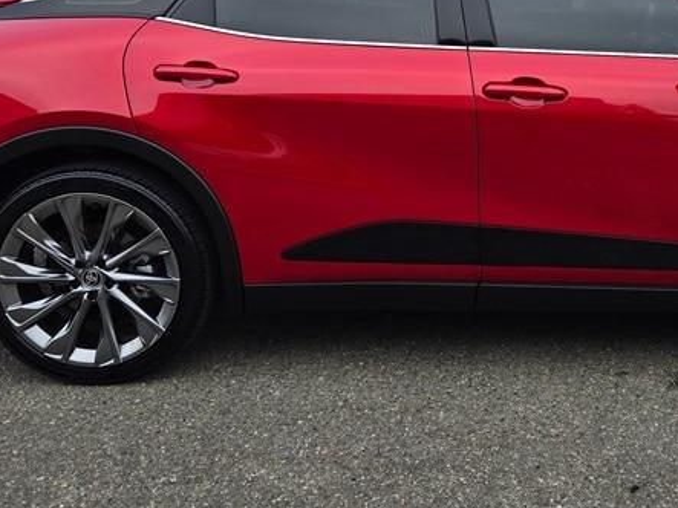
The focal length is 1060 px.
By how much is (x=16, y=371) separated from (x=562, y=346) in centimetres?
186

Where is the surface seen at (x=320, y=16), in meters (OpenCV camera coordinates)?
(-0.06, -0.78, 3.46)

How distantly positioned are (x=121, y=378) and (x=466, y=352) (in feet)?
3.74

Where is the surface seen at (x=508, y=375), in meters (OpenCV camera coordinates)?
(0.57, 0.40, 3.55)

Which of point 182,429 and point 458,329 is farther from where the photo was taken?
point 458,329

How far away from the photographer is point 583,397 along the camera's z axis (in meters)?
3.36

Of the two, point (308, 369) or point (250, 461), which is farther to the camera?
point (308, 369)

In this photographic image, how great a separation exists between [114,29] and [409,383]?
1.50 meters

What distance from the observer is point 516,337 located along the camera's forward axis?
3.87 metres

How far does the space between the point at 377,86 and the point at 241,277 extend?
2.51 ft

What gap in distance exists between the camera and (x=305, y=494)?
2926 mm

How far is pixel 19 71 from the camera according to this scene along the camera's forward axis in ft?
11.5

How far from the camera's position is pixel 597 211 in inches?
129

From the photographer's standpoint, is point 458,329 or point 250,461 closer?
point 250,461

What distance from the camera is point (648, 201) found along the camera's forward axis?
323cm

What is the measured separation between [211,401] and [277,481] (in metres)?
0.58

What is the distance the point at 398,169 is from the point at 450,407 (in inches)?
30.0

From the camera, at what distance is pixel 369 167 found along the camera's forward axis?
336 cm

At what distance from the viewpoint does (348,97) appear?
131 inches

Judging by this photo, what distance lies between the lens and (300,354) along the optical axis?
385 centimetres

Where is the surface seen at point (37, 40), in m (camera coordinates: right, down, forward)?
(-0.96, -0.70, 3.56)
